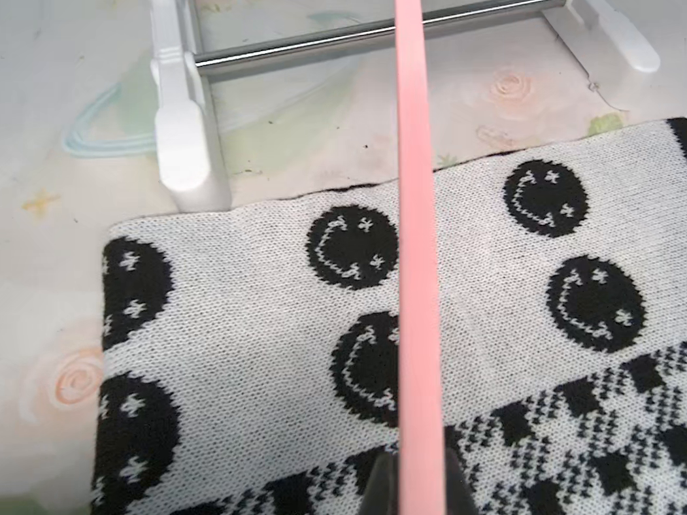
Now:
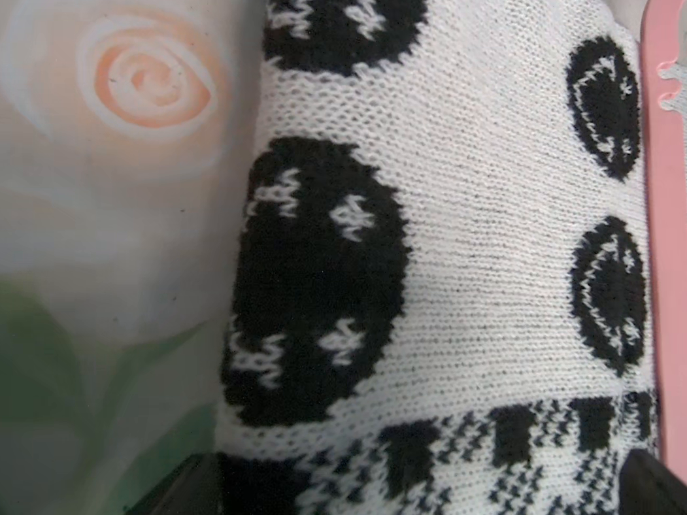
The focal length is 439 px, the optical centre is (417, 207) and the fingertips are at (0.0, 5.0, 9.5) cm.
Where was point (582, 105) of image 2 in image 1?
[324, 258]
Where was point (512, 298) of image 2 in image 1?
[280, 405]
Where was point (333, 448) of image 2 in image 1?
out of view
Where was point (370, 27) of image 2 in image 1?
[137, 312]
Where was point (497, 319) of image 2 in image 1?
[267, 423]
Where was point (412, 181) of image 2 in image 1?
[171, 371]
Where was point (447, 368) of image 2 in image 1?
[227, 466]
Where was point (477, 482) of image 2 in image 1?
out of view
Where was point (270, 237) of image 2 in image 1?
[100, 431]
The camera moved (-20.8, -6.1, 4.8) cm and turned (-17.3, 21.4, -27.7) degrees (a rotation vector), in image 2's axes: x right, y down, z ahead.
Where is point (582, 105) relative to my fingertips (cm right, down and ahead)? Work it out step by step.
Match in image 1: (324, 258)
Lens distortion: small
With the camera's turn undone = (324, 258) rotated by (17.3, -21.4, 27.7) degrees = (147, 20)
Shift in x = 147 - 582 = -435 px
Pixels from centre = 147 - 417 = -270 px
Depth = (focal length * move right - pixels from centre * move ahead) / shift = (439 * (-20.8) - (-270) * 4.8) / (-435) = (-9131.2 - (-1296)) / (-435) = -7835.2 / (-435) = 18.0 cm
Right of the camera: about 6.8 cm
Down from the camera: about -3.9 cm
From the fingertips = (right, down, depth) - fingertips = (6.8, -3.9, 18.0) - (0.0, 5.0, 9.5) = (6.8, -8.9, 8.5) cm
Would the fingertips close on that exact spot? no
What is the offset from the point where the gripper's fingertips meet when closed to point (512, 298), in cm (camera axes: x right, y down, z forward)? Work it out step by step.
Match in image 1: (280, 405)
Lens distortion: small
With the camera's turn undone = (280, 405) rotated by (17.3, -21.4, 27.7) degrees = (24, 151)
Shift in x = 24 - 512 = -488 px
Pixels from centre = 24 - 417 = -393 px
Depth = (focal length * move right - pixels from centre * move ahead) / shift = (439 * (-20.8) - (-393) * 4.8) / (-488) = (-9131.2 - (-1886.4)) / (-488) = -7244.8 / (-488) = 14.8 cm
Right of the camera: about 3.2 cm
Down from the camera: about 2.9 cm
From the fingertips = (right, down, depth) - fingertips = (3.2, 2.9, 14.8) - (0.0, 5.0, 9.5) = (3.2, -2.1, 5.3) cm
Would the fingertips close on that exact spot? no
